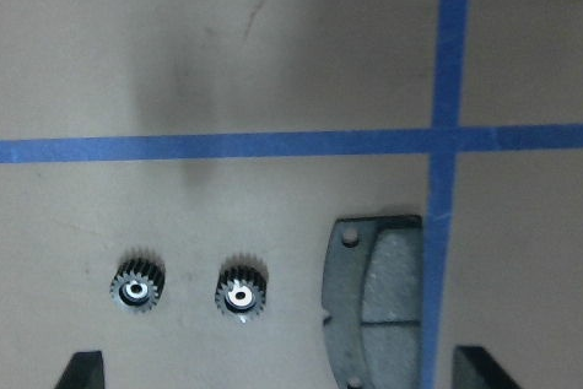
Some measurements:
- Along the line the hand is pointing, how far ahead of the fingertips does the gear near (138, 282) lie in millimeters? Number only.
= 76
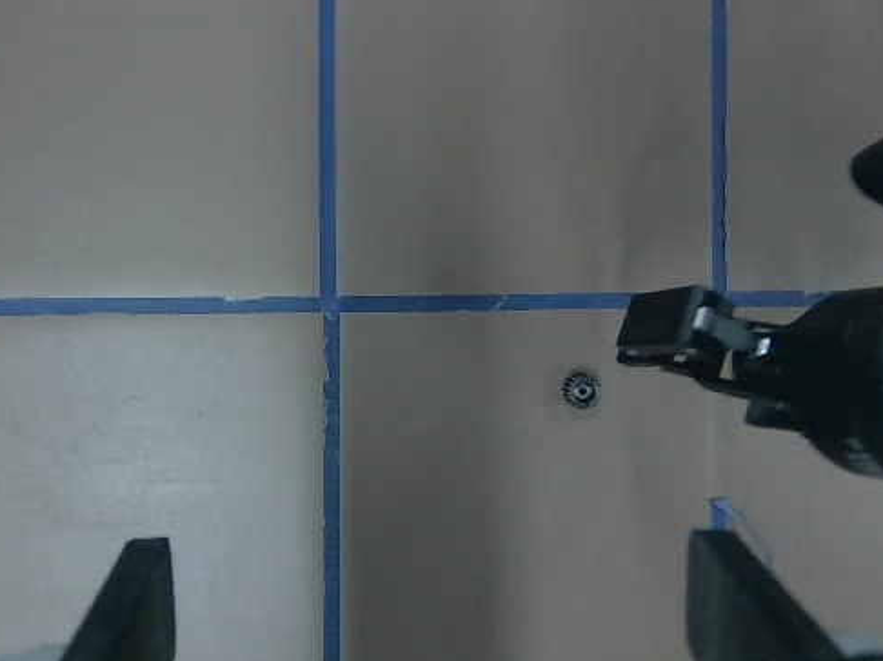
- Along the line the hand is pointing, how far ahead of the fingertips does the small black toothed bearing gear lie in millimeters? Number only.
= 350
